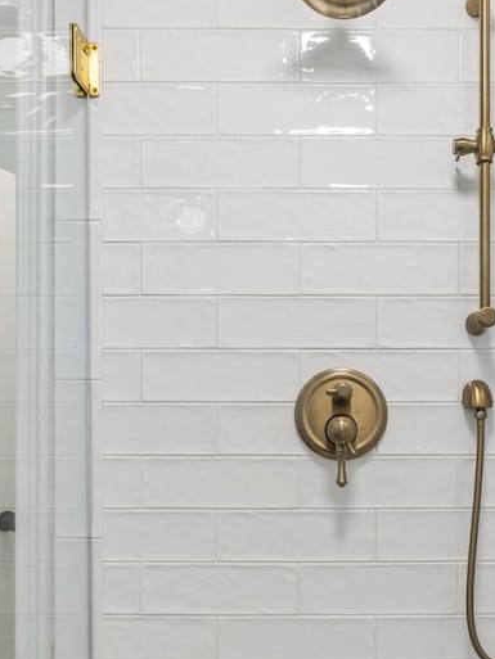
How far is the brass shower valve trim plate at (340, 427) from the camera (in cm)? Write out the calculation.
Opposite edges: (311, 378), (370, 452)
True span ~ 16.7 cm
Span in pixels = sqrt((370 - 311)**2 + (452 - 378)**2) = 95 px
Focal length ~ 960 px
Depth = focal length * true span / span in pixels = 960 * 16.7 / 95 = 168.8 cm
